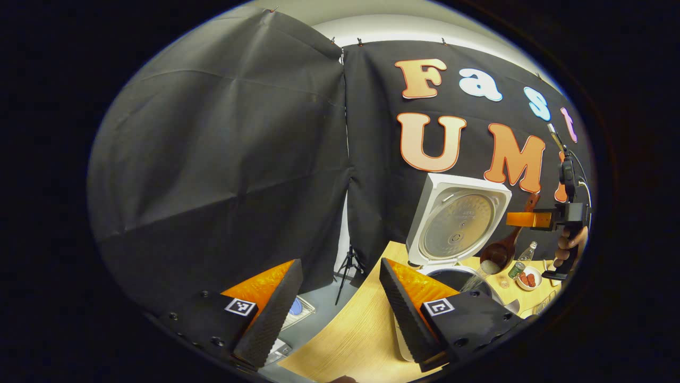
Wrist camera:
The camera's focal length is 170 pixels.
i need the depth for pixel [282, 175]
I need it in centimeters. 57.0
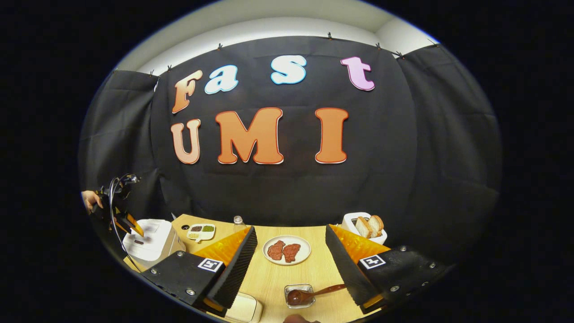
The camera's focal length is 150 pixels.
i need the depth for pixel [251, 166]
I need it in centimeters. 74.4
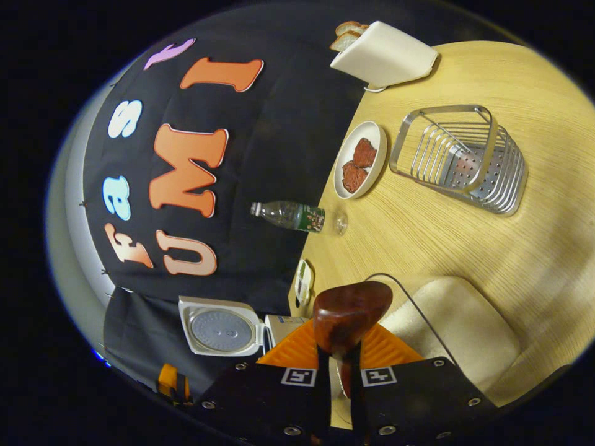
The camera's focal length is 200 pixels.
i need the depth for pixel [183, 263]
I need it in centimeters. 91.7
